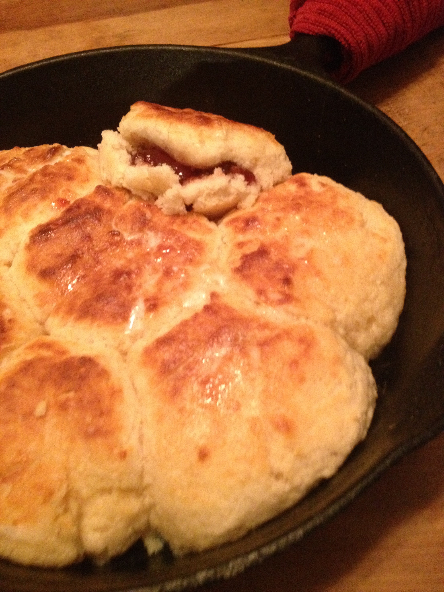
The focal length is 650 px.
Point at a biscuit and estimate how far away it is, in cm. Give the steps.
Location: (243, 419)
Opposite edges: (151, 511), (339, 337)
Size in pixels = √((339 − 151)² + (511 − 337)²) = 256 px
Physical size ≈ 8.2 cm
Distance = focal length × physical size ÷ size in pixels = 650 × 8.2 ÷ 256 = 20.8 cm
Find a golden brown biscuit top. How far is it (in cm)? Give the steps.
Location: (114, 258)
Opposite edges: (27, 269), (210, 240)
Size in pixels = √((210 − 27)² + (269 − 240)²) = 185 px
Physical size ≈ 6.7 cm
Distance = focal length × physical size ÷ size in pixels = 650 × 6.7 ÷ 185 = 23.5 cm
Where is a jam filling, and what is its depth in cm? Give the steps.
Location: (185, 169)
Opposite edges: (132, 155), (255, 177)
Size in pixels = √((255 − 132)² + (177 − 155)²) = 125 px
Physical size ≈ 4.8 cm
Distance = focal length × physical size ÷ size in pixels = 650 × 4.8 ÷ 125 = 25.0 cm
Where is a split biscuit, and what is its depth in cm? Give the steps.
Location: (190, 160)
Opposite edges: (98, 147), (290, 172)
Size in pixels = √((290 − 98)² + (172 − 147)²) = 194 px
Physical size ≈ 7.3 cm
Distance = focal length × physical size ÷ size in pixels = 650 × 7.3 ÷ 194 = 24.5 cm
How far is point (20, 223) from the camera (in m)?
0.248
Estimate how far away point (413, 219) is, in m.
0.262
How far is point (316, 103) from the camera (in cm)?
29.1
